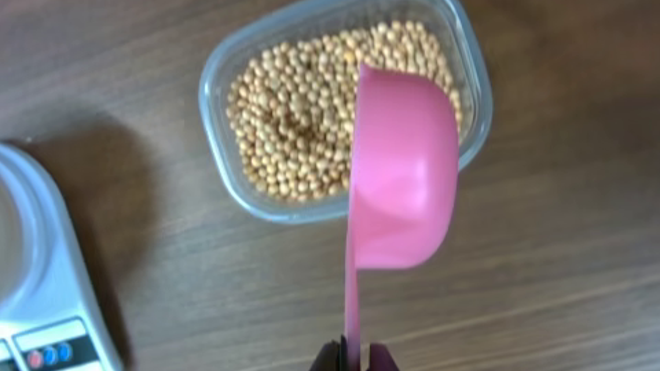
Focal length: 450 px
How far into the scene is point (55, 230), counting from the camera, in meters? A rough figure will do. about 0.35 meters
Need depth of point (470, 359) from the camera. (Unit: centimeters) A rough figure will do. about 31 centimeters
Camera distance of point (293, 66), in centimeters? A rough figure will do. about 27 centimeters
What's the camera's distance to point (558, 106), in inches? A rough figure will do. about 11 inches
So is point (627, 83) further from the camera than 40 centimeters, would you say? no
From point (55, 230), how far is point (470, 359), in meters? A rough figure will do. about 0.32 meters
